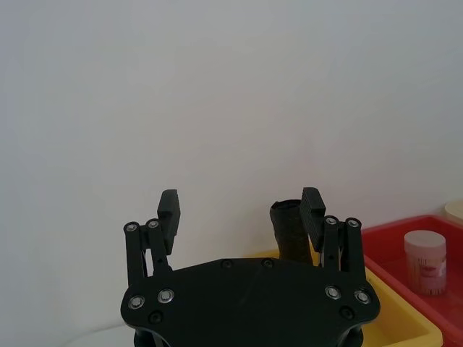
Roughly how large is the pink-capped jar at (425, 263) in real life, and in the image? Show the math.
Actual span ≈ 9.2 cm
Edges: (425, 230), (425, 294)
Apparent span = 294 − 230 = 64 px
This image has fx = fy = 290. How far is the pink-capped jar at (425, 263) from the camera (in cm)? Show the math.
Distance from the camera = focal length × actual span / apparent span = 290 × 9.2 / 64 = 41.7 cm
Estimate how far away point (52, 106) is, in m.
0.377
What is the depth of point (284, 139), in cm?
44.8
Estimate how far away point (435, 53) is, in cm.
48.1
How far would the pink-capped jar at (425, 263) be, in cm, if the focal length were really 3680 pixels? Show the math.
Distance from the camera = focal length × actual span / apparent span = 3680 × 9.2 / 64 = 529.0 cm
